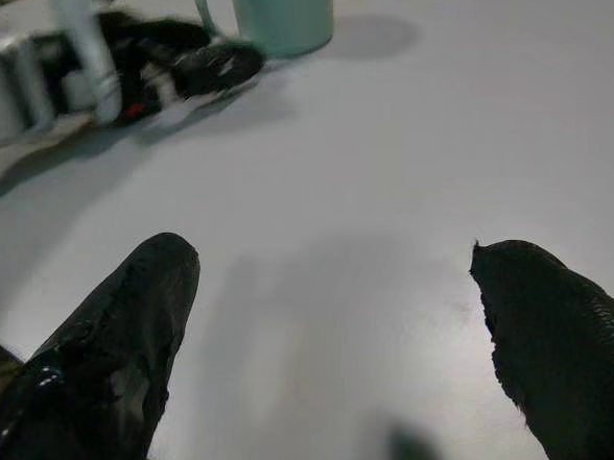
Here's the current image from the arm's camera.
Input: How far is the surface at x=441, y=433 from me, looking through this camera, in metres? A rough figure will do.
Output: 0.15
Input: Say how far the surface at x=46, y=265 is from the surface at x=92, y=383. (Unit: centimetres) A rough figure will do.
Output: 19
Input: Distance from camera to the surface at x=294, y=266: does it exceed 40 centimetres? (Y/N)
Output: N
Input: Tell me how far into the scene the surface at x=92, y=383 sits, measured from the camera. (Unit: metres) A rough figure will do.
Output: 0.06
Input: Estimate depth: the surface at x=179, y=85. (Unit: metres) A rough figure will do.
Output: 0.29
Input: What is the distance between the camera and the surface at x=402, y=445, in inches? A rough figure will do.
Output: 6
